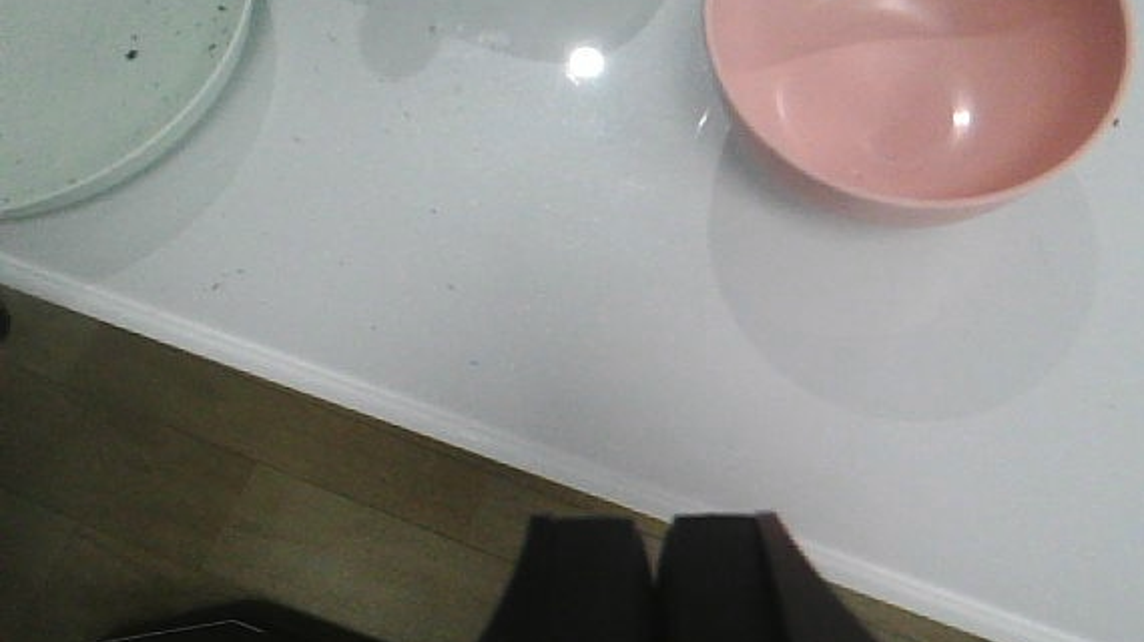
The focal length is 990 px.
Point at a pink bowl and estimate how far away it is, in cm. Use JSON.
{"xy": [916, 25], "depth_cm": 36.7}
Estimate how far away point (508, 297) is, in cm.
34.6
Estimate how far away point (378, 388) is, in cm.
33.5
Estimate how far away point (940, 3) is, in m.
0.37
